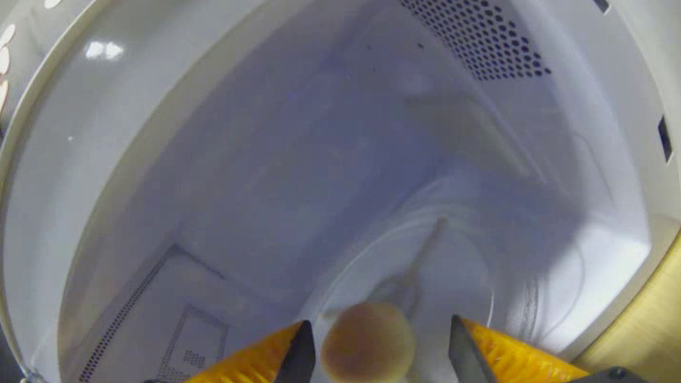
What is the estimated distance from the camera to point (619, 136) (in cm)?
7.3

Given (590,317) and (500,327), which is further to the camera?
(500,327)

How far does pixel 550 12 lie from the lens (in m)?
0.057

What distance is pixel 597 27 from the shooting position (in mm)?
53

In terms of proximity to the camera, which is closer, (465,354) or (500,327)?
(465,354)

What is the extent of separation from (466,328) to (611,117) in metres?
0.117

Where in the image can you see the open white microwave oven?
(622, 37)

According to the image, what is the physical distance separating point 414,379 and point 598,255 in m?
0.138

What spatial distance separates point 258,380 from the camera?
0.249ft

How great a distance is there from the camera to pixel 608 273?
0.108 m

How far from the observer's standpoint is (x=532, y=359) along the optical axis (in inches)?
3.05

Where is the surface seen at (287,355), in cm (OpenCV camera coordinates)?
(-2.2, 6.9, 9.7)

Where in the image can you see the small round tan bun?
(367, 346)

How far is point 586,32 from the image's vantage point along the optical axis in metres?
0.055

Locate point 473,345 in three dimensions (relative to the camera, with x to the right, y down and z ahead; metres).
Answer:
(0.054, 0.074, 0.104)

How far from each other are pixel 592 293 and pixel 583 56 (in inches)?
5.26

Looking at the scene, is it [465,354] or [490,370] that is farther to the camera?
[465,354]

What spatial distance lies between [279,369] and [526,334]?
0.436 ft

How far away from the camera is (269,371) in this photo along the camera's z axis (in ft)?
0.273
